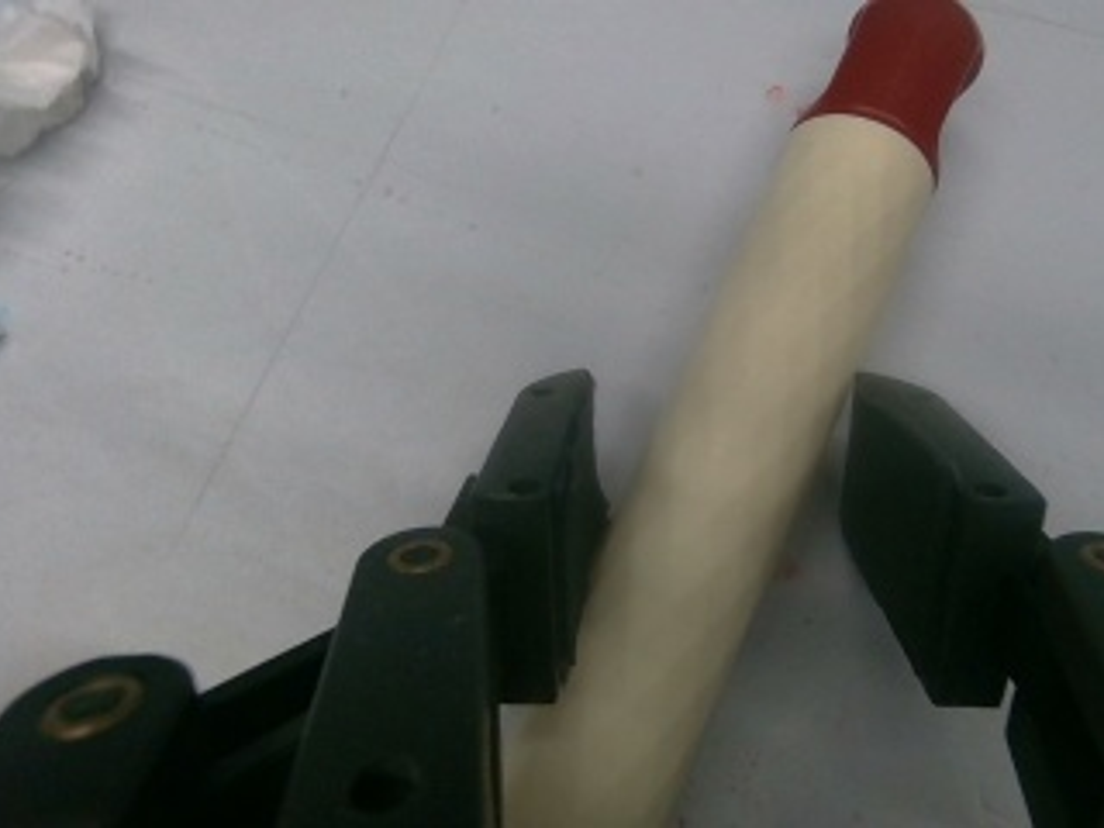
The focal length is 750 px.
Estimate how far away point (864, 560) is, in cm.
9.2
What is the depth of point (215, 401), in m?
0.11
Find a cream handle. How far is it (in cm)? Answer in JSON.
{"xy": [760, 398], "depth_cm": 8.6}
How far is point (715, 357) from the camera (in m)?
0.09
